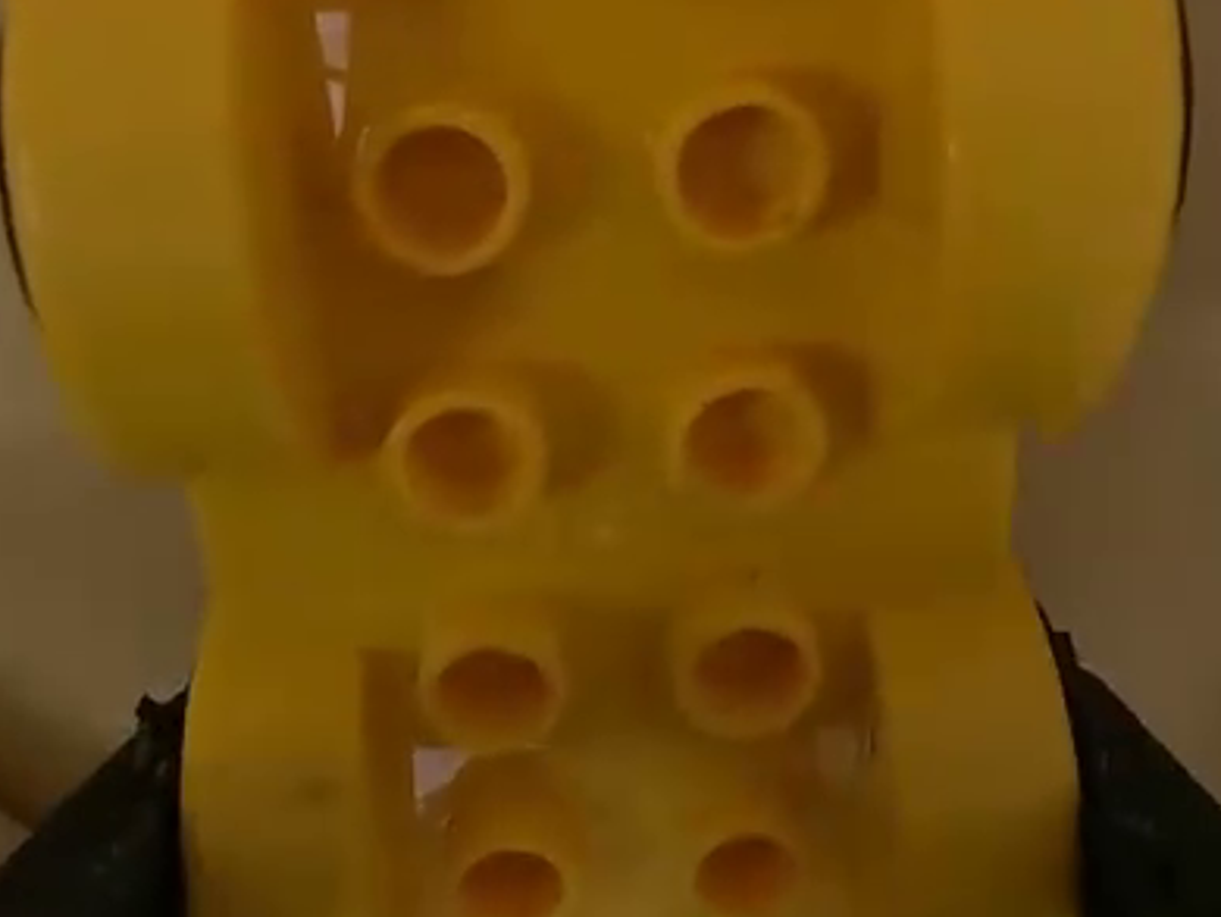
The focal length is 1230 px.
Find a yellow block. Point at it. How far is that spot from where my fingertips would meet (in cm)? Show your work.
Where the fingertips would meet: at (568, 762), depth ≈ 9.5 cm
Yellow block: at (593, 142), depth ≈ 6.3 cm
Forward = object depth - fingertip depth = 6.3 - 9.5 = -3.2 cm
Right of the fingertips ≈ 0.1 cm
Down from the fingertips ≈ -4.4 cm
Straight-line distance = √(forward² + right² + down²) = √((-3.2)² + 0.1² + (-4.4)²) = 5.4 cm
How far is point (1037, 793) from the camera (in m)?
0.070
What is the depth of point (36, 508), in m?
0.100
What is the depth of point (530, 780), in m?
0.081
